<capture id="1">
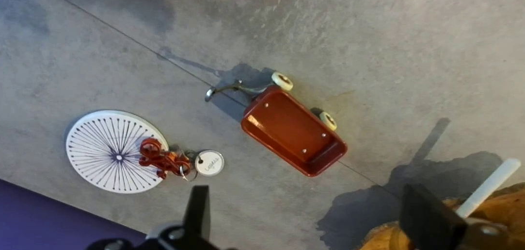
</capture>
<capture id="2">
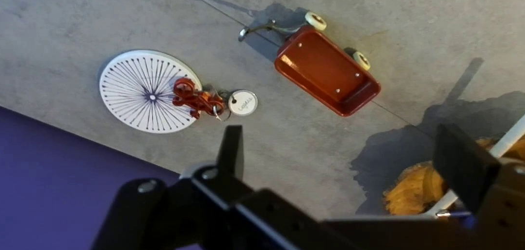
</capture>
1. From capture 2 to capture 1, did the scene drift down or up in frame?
Down
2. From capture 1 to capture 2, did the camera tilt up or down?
Down
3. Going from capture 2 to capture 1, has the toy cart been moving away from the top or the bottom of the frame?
The top
